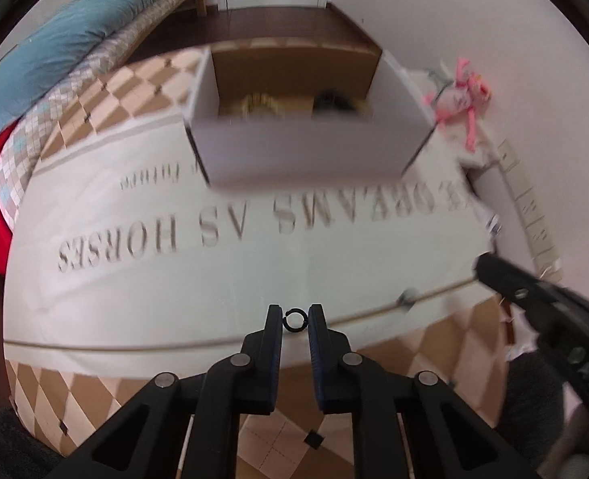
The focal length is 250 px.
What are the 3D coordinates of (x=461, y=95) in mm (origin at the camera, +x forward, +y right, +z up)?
(543, 520, 456)

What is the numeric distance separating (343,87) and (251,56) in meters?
0.107

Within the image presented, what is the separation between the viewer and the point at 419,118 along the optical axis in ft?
0.545

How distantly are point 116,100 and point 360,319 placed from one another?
400 mm

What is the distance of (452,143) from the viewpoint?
0.603 m

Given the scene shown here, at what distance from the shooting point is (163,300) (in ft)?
0.526

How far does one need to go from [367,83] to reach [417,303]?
0.769 ft

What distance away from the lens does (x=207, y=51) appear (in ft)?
0.555

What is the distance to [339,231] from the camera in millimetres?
191

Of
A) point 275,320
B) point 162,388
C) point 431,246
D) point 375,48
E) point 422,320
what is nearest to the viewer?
point 162,388

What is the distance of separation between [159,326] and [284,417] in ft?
0.361

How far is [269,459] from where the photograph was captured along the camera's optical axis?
0.124 metres

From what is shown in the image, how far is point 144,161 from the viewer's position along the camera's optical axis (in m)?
0.203

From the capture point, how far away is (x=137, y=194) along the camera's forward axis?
0.622ft

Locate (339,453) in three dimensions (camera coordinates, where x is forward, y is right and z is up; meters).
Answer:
(0.128, 0.033, -0.156)

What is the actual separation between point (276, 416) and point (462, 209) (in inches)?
9.90

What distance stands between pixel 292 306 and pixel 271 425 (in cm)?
8.9

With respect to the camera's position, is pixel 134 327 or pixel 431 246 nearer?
pixel 134 327

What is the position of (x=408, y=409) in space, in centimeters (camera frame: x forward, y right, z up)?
(6.1, 3.8, -5.5)

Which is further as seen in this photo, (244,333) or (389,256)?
(389,256)

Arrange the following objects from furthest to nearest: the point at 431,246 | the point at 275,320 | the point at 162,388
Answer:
the point at 431,246 → the point at 275,320 → the point at 162,388

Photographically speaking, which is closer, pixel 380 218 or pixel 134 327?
pixel 134 327

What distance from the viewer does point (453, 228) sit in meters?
0.202
